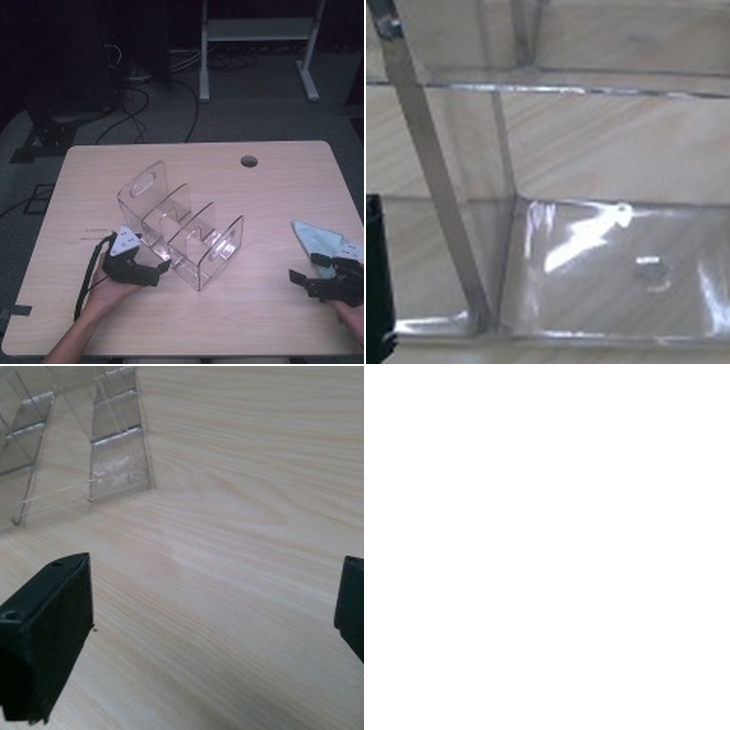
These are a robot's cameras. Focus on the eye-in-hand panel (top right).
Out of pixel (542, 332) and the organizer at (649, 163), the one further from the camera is the organizer at (649, 163).
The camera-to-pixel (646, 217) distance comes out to 6.7 inches.
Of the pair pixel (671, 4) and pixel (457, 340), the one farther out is pixel (671, 4).
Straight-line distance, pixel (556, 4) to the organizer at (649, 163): 3.6 inches.
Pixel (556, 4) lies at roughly 9.5 inches from the camera.
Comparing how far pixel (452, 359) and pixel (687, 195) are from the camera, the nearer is pixel (452, 359).
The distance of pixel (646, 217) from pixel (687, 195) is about 0.6 inches.
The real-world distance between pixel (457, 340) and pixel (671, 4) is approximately 6.3 inches.
